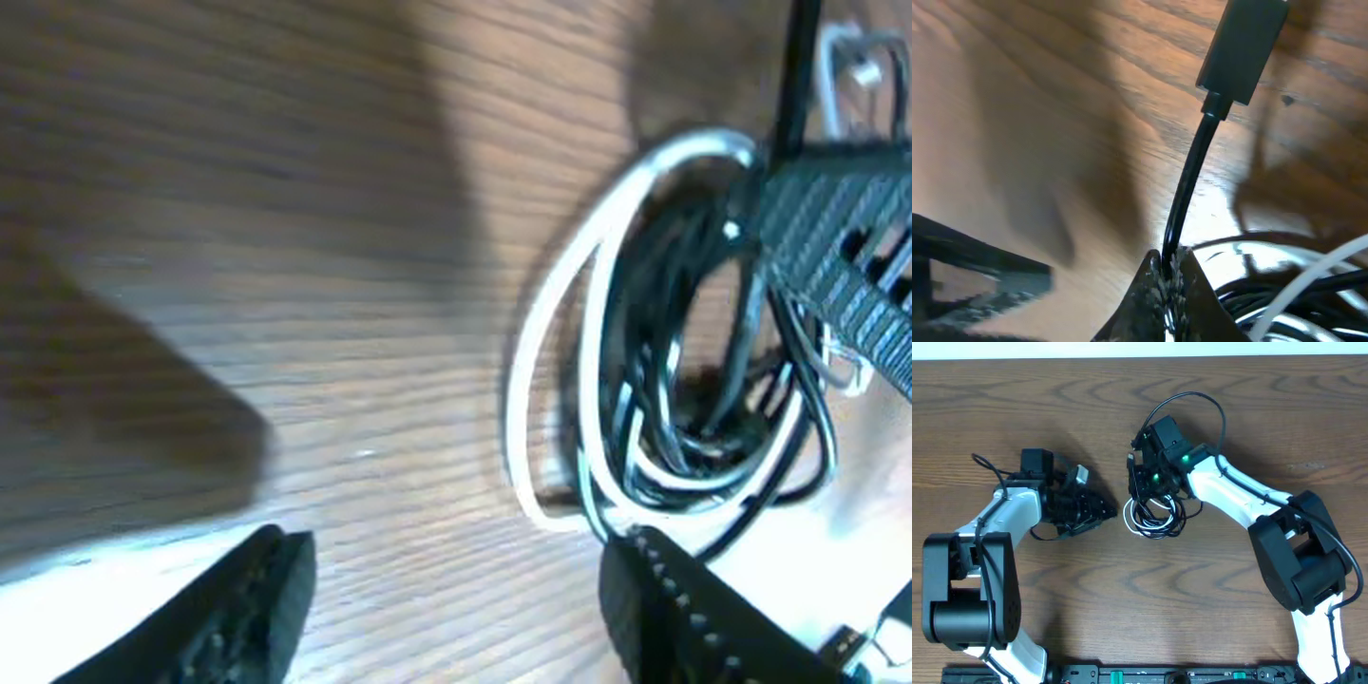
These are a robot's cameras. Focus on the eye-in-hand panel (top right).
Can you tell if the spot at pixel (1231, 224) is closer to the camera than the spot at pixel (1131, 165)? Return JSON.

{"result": true}

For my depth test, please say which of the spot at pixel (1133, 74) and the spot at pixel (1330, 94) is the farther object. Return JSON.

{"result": "spot at pixel (1133, 74)"}

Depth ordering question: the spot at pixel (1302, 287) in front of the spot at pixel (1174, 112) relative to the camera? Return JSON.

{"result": true}

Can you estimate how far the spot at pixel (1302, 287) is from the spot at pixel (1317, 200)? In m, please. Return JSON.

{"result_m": 0.029}

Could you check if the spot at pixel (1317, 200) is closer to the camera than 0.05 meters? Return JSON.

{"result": false}

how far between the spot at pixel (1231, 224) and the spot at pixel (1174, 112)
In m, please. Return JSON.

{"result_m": 0.049}

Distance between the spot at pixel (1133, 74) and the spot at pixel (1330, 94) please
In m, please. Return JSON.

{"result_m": 0.075}

